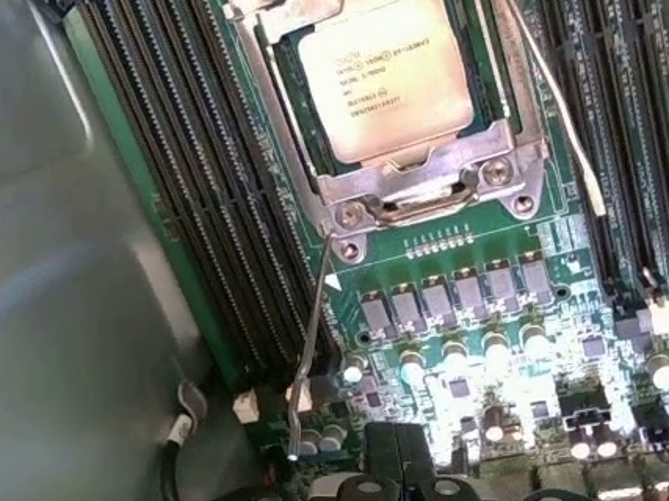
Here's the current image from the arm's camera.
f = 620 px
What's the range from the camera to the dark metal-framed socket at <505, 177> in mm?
178 millimeters
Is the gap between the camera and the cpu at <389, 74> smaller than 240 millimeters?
Yes
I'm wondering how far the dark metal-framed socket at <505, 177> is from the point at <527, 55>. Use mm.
34 millimeters
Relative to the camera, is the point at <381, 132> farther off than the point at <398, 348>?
No
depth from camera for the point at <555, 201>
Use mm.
184 millimeters
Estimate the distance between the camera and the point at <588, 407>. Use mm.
196 millimeters
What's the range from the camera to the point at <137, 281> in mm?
205 millimeters
